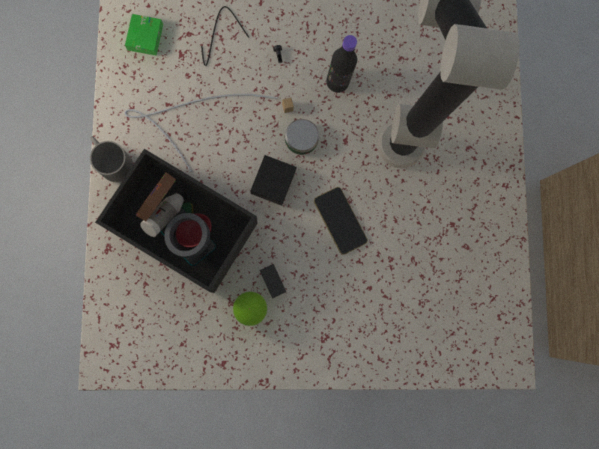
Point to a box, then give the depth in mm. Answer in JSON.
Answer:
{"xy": [273, 179], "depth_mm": 1429}

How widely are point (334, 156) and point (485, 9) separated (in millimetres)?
576

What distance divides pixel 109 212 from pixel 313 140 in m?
0.51

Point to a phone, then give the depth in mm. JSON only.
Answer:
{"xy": [340, 221], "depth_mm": 1458}

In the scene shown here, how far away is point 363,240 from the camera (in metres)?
1.45

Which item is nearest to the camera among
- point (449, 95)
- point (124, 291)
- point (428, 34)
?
point (449, 95)

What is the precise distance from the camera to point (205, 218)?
137.8cm

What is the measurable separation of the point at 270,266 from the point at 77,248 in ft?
3.23

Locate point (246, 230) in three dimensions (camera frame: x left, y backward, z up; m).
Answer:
(0.119, -1.330, -0.013)

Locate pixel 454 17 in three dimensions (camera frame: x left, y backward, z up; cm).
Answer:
(-26.4, -100.2, 35.2)

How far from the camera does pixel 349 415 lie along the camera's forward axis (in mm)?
2063

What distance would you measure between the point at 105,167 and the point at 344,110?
61.4 centimetres

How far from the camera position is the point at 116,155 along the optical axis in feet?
4.77

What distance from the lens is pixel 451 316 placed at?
1447 millimetres

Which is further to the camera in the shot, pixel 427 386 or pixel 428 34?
pixel 428 34

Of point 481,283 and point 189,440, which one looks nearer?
point 481,283

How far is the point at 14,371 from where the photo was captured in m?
2.02

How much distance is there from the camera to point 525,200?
149.9 cm

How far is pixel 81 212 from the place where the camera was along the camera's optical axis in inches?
83.13
